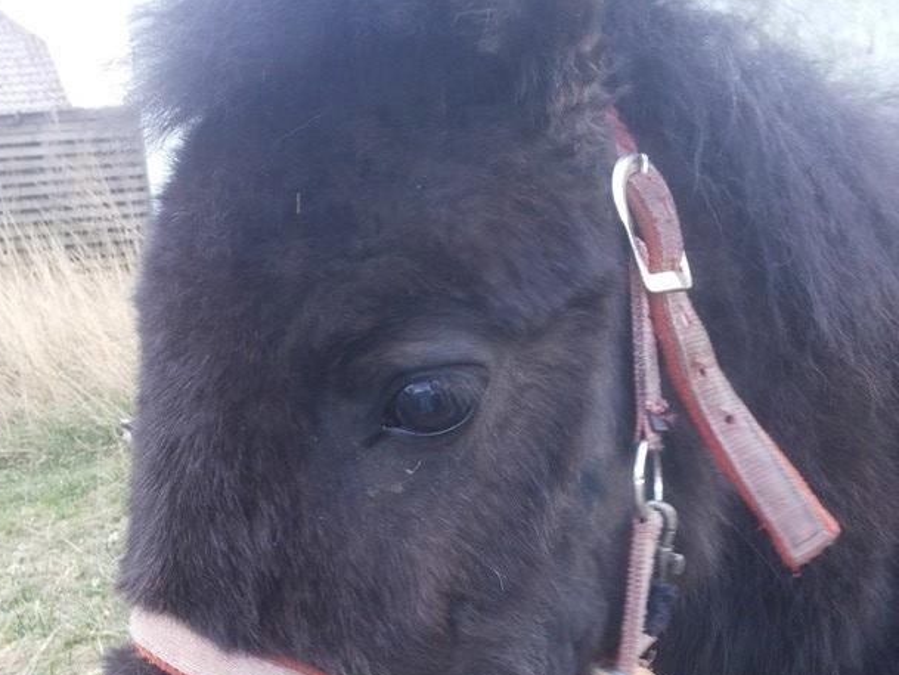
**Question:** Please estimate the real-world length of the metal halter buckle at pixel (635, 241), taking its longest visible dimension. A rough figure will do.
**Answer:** approx. 2 in

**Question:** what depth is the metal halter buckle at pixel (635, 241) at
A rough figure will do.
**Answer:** approx. 23 in

